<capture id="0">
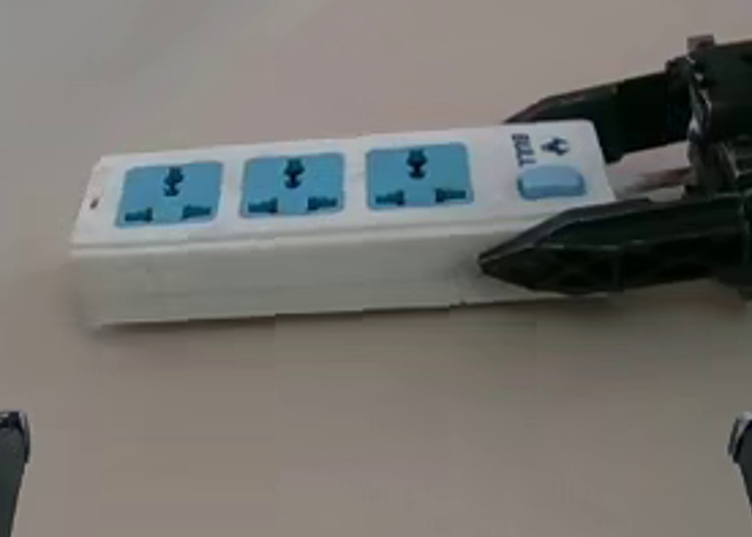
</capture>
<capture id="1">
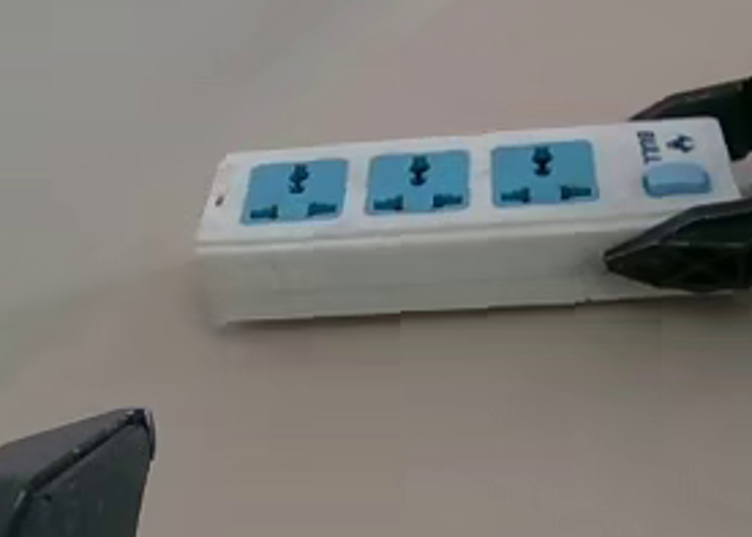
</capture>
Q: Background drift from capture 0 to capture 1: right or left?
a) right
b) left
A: a
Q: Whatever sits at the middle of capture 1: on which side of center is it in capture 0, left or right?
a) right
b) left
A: b
